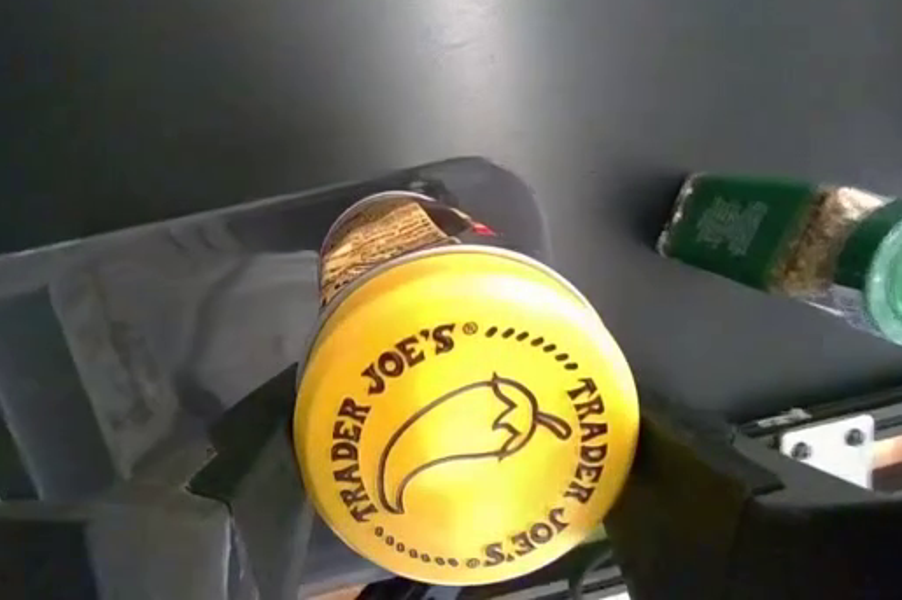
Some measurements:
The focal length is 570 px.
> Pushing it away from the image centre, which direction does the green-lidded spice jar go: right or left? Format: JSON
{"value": "right"}
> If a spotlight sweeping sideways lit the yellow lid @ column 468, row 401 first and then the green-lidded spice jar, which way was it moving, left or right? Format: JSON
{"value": "right"}
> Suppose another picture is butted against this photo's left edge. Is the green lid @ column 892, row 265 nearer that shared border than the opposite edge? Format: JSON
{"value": "no"}
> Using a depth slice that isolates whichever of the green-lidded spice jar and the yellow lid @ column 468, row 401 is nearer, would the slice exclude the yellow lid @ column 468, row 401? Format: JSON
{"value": "no"}
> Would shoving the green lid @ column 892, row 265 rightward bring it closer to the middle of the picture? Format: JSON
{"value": "no"}
